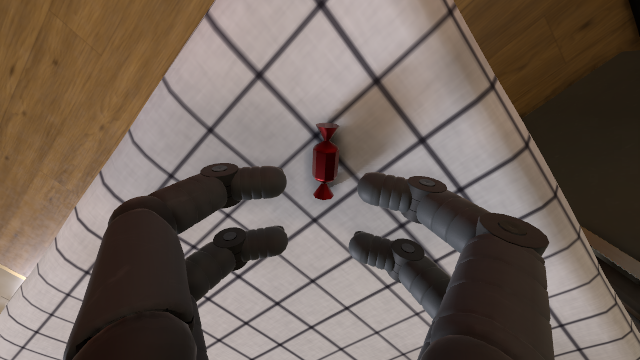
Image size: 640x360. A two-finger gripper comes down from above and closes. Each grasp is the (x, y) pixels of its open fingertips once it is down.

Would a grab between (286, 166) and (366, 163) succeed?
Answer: Yes

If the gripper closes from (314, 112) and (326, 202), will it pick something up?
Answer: Yes

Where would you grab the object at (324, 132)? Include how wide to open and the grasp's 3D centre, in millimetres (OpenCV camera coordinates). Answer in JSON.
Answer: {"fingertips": [[295, 160], [356, 161]], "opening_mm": 38, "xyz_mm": [4, -12, 143]}

